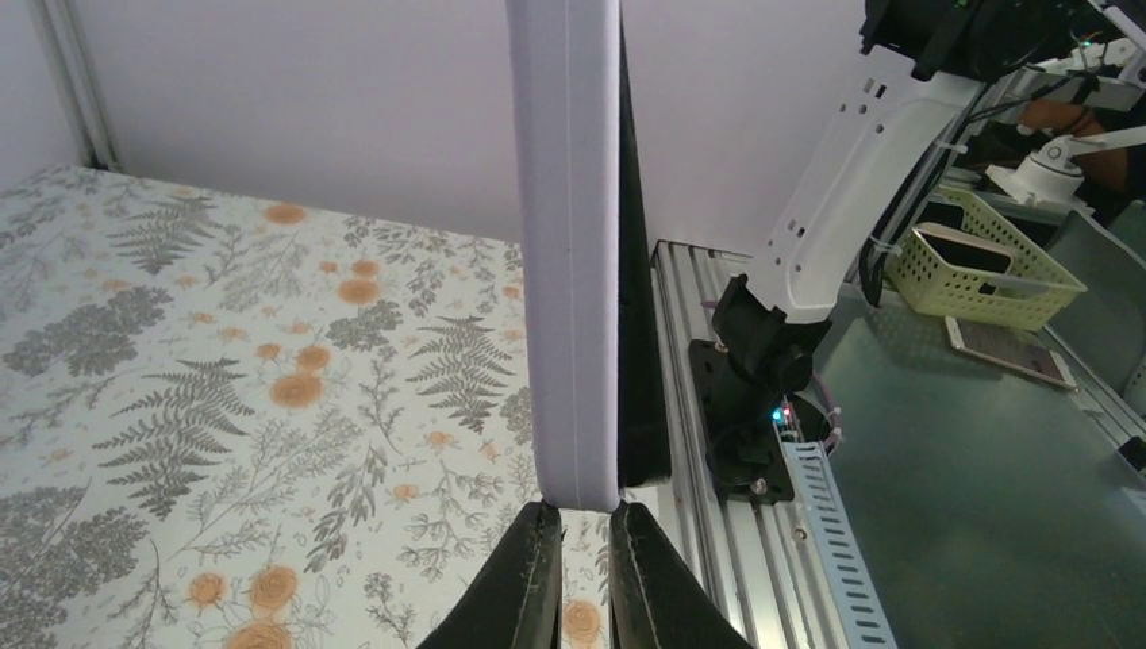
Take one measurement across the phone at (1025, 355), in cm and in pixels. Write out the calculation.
Real size ≈ 16.1 cm
Edge pixels: (946, 326), (1069, 371)
Apparent size = √((1069 - 946)² + (371 - 326)²) = 131 px
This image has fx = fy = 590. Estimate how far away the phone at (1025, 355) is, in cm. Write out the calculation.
Distance from the camera = focal length · real size / apparent size = 590 · 16.1 / 131 = 72.5 cm
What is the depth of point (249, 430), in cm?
46.1
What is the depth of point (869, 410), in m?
0.628
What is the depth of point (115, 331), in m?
0.509
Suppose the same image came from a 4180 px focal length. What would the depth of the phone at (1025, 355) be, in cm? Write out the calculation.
Distance from the camera = focal length · real size / apparent size = 4180 · 16.1 / 131 = 513.7 cm
